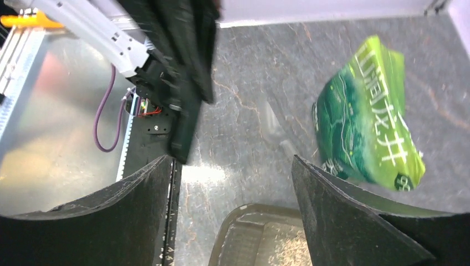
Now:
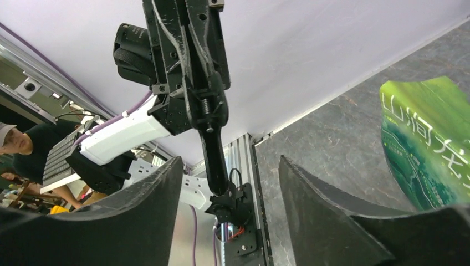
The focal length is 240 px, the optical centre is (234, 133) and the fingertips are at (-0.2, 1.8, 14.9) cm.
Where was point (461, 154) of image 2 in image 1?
[394, 120]
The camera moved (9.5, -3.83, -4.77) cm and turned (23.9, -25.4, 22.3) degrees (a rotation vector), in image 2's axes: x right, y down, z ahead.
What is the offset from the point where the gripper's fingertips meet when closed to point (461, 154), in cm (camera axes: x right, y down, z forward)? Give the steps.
Same point in image 1: (394, 120)
Lens distortion: small
With the camera's turn undone = (394, 120) rotated by (-23.9, 25.4, -22.3) degrees = (625, 117)
Shift in x = 625 - 461 = 164 px
Pixels from centre = 625 - 234 = 391 px
Depth = (focal length * move right - pixels from centre * move ahead) / shift = (240 * 9.5 - 391 * (-4.77)) / 164 = (2280 - (-1865.07)) / 164 = 4145.07 / 164 = 25.3 cm
Right of the camera: about 24.3 cm
Down from the camera: about 2.2 cm
Offset = (right, down, depth) - fingertips = (24.3, 2.2, 25.3) - (-0.2, 1.8, 14.9) = (24.5, 0.4, 10.4) cm
Between the fingers? no
